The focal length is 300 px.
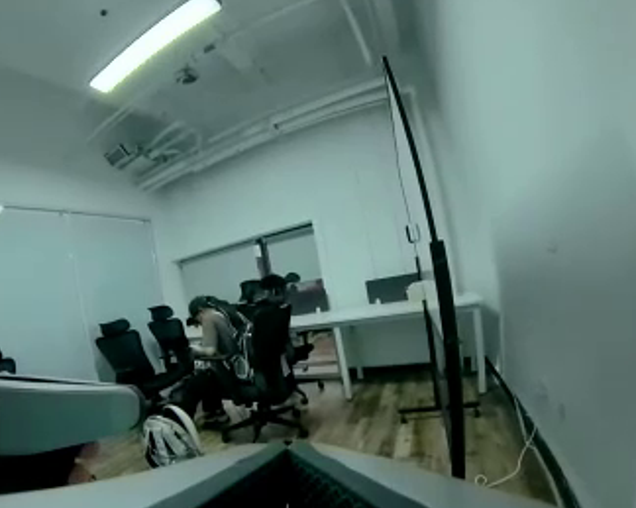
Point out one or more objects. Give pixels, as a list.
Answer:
- whiteboard (432, 291)

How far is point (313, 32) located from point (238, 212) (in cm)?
223.3

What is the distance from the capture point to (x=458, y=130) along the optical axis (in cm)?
235.3

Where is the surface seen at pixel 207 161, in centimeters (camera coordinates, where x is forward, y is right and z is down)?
(345.0, -133.1, -115.8)

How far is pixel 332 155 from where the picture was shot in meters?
3.280

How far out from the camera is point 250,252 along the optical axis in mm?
3666

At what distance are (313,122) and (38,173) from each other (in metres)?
3.068

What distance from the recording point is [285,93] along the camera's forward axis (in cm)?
349.1

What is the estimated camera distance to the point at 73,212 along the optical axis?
273.0 centimetres

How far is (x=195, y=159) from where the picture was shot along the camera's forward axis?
133.14 inches

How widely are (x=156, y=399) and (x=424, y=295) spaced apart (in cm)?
260.6

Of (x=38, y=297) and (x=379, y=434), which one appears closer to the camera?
(x=379, y=434)

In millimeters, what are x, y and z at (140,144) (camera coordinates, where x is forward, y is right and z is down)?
(3611, -2395, -1586)

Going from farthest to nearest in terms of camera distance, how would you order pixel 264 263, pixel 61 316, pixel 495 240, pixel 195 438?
pixel 264 263
pixel 61 316
pixel 495 240
pixel 195 438

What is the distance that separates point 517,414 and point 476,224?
1.570 m

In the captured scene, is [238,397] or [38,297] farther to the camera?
[38,297]

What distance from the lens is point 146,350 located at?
10.344 ft

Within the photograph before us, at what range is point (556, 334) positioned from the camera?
43.69 inches
